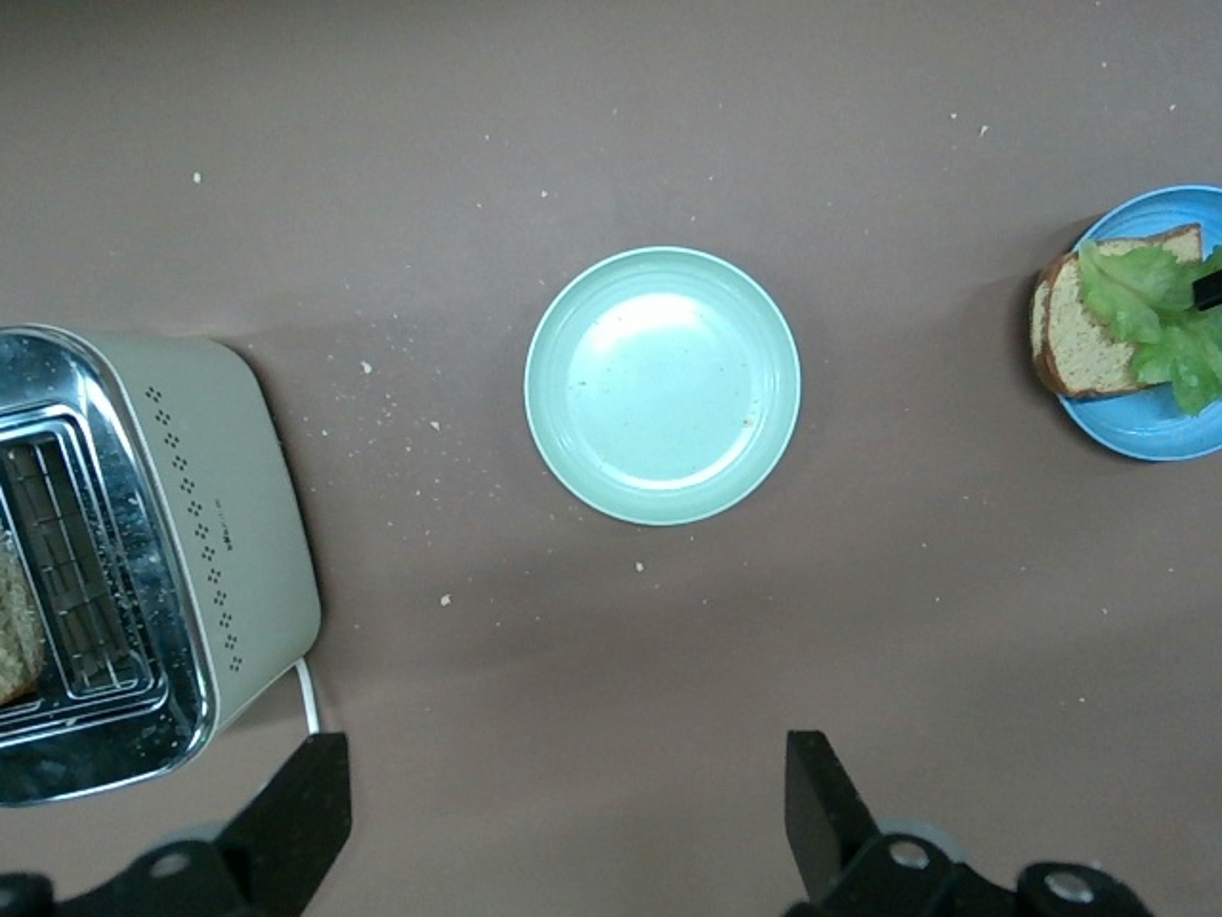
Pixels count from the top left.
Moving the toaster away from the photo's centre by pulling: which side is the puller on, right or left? left
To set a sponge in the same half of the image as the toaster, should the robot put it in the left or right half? left
